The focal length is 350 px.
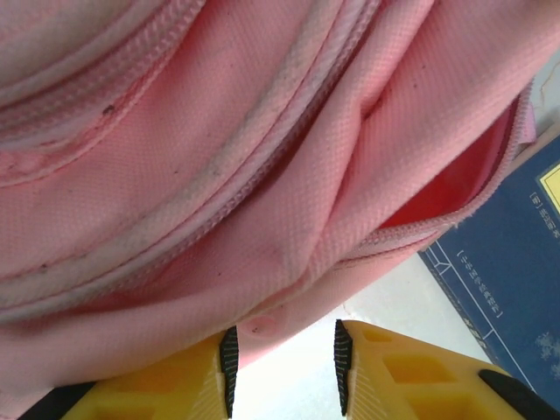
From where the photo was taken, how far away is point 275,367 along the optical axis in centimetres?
17.8

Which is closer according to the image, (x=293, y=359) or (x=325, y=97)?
(x=325, y=97)

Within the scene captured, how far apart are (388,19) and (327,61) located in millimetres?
13

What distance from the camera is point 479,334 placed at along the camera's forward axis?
204 millimetres

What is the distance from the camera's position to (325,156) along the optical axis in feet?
0.209

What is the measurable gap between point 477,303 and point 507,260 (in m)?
0.032

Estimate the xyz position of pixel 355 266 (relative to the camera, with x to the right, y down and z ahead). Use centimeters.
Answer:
(1.7, 1.3, 7.7)

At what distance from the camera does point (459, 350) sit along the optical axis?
20.6 centimetres

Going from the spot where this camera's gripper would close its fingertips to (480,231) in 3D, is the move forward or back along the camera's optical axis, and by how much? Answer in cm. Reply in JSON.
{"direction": "forward", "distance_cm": 10.7}

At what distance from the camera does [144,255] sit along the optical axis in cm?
6.6

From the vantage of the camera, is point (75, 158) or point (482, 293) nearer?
point (75, 158)

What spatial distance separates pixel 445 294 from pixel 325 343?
78 millimetres

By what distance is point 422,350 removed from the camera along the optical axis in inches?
2.83

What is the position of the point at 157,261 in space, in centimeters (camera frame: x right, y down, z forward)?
(-2.4, 1.0, 6.7)

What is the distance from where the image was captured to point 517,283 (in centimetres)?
20.6

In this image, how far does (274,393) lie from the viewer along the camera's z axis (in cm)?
17.8

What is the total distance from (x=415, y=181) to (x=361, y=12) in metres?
0.032

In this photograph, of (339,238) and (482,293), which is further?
(482,293)

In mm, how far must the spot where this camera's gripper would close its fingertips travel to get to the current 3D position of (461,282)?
148

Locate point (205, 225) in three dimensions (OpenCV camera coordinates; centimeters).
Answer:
(-1.5, 0.3, 6.8)

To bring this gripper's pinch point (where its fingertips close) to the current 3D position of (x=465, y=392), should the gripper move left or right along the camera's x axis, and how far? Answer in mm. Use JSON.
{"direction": "right", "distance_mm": 30}

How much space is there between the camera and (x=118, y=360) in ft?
0.203

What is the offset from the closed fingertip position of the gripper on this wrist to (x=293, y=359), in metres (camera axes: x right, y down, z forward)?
(0.005, 0.044, 0.087)

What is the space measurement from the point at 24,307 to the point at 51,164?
0.096 feet

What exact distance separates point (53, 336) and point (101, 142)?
0.130 ft
